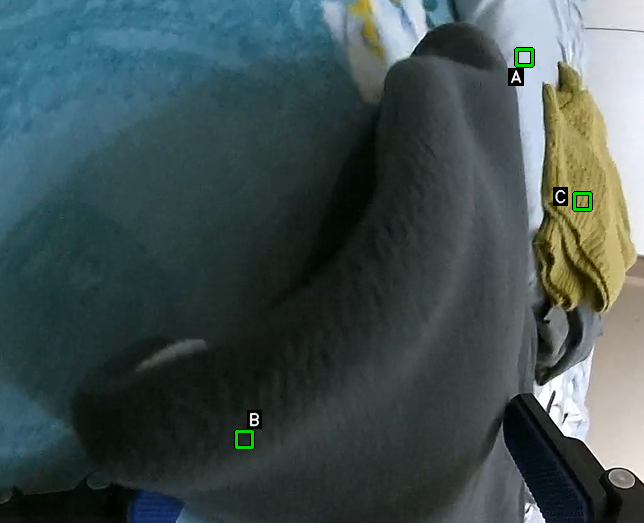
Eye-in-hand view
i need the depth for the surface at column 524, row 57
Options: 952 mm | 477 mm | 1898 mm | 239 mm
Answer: 239 mm
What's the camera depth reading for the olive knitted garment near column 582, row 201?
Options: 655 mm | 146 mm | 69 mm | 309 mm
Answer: 309 mm
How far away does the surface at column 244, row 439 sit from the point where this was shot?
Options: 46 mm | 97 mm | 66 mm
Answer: 66 mm
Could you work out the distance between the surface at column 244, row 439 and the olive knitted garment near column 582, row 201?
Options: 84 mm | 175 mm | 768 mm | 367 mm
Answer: 367 mm
